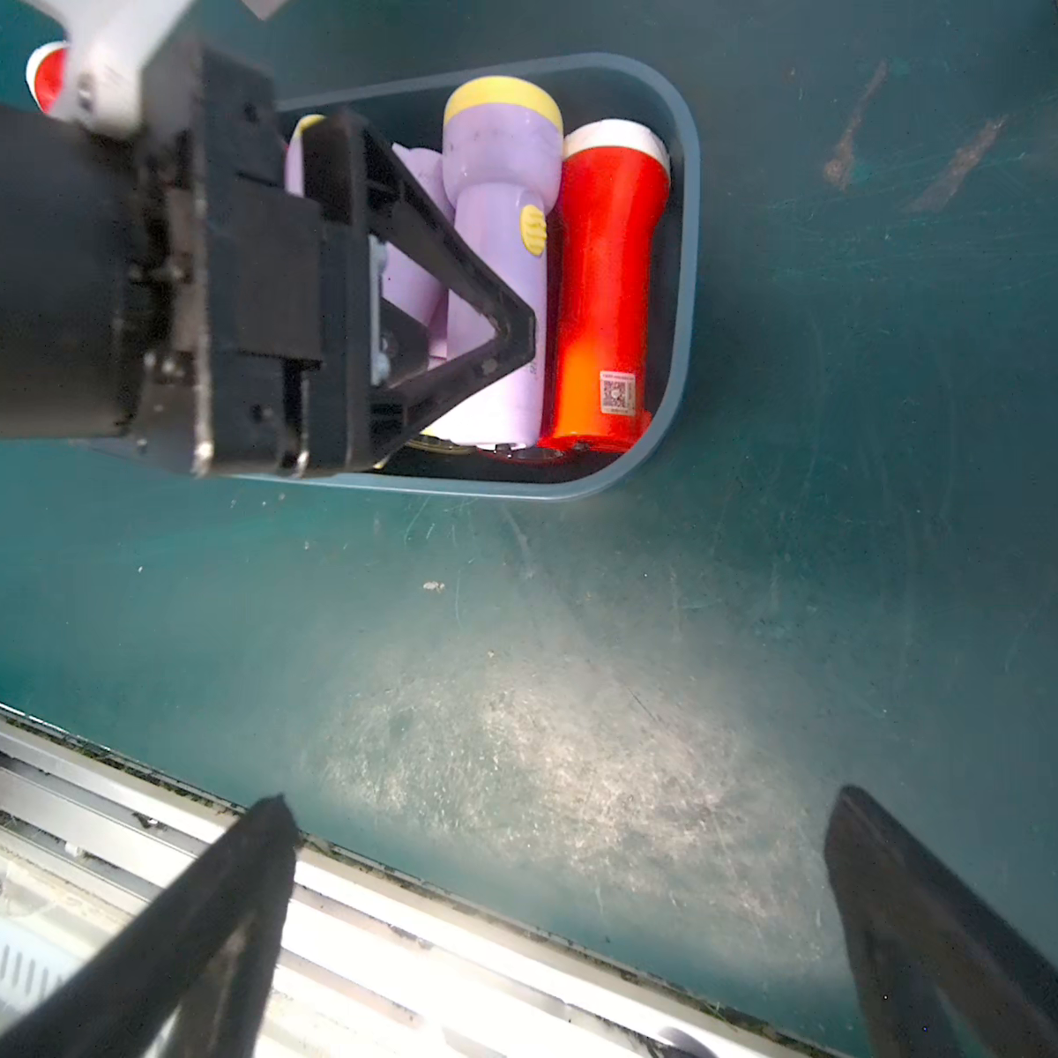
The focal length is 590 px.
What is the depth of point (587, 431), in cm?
22.5
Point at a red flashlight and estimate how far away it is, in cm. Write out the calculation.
Position in the image: (615, 178)
Endpoints: (560, 282), (648, 289)
Apparent span = √((648 - 560)² + (289 - 282)²) = 88 px
Actual span ≈ 3.5 cm
Depth = focal length × actual span / apparent span = 590 × 3.5 / 88 = 23.5 cm
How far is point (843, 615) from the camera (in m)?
0.244
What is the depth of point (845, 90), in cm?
26.8
